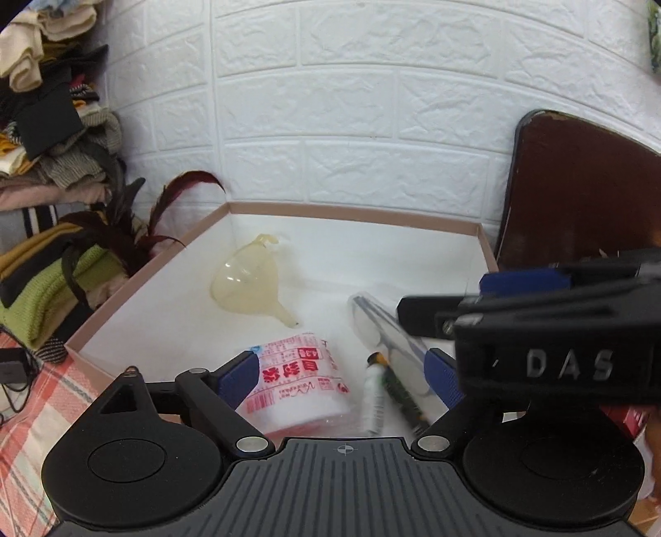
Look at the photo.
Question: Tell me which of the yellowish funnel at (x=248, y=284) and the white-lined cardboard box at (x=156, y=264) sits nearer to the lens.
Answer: the white-lined cardboard box

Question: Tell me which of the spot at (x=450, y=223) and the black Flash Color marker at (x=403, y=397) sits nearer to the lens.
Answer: the black Flash Color marker at (x=403, y=397)

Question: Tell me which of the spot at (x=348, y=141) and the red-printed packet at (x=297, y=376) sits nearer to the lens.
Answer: the red-printed packet at (x=297, y=376)

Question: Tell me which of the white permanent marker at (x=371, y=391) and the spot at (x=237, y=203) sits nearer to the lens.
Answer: the white permanent marker at (x=371, y=391)

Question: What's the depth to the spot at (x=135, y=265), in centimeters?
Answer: I'd say 30.7 centimeters.

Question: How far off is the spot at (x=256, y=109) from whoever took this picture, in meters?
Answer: The spot at (x=256, y=109) sits about 0.285 meters away.

